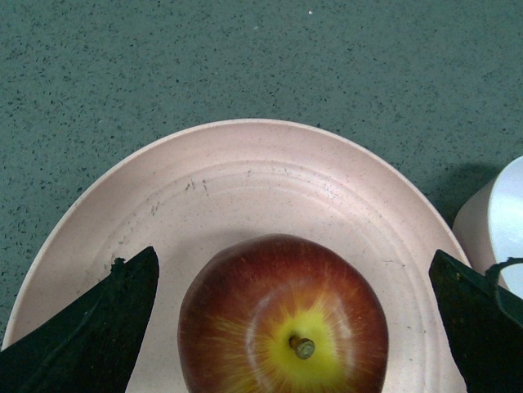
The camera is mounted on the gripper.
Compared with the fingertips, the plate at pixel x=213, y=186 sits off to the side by 4 centimetres left.
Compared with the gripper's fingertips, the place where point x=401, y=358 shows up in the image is lower.
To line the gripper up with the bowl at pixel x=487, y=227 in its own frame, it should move 11 centimetres right and 3 centimetres down.
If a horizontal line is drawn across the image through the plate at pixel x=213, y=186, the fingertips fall below it.
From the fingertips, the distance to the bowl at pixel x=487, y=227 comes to 12 centimetres.
